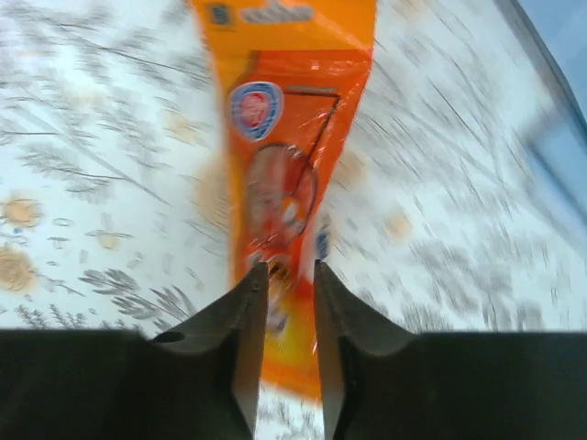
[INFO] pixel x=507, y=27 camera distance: 163mm.
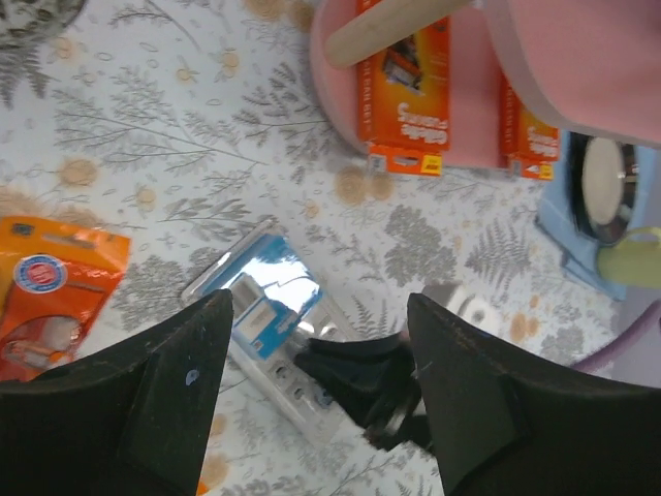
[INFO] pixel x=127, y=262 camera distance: 292mm.
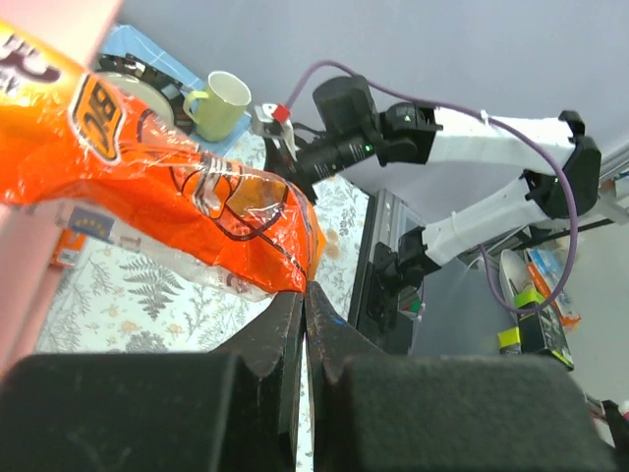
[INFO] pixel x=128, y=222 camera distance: 136mm.
